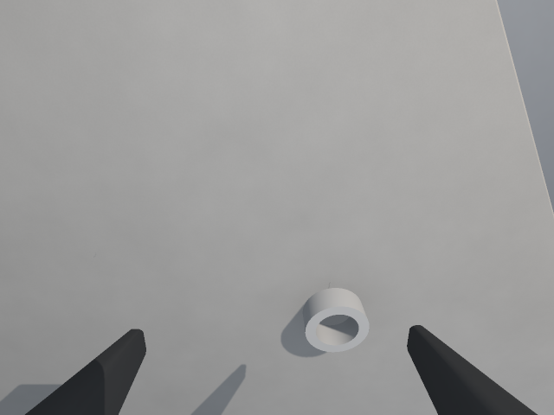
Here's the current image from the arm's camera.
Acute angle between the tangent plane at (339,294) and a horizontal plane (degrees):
90 deg
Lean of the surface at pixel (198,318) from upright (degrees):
90 deg
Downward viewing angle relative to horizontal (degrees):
64 deg
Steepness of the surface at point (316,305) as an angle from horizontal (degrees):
90 deg
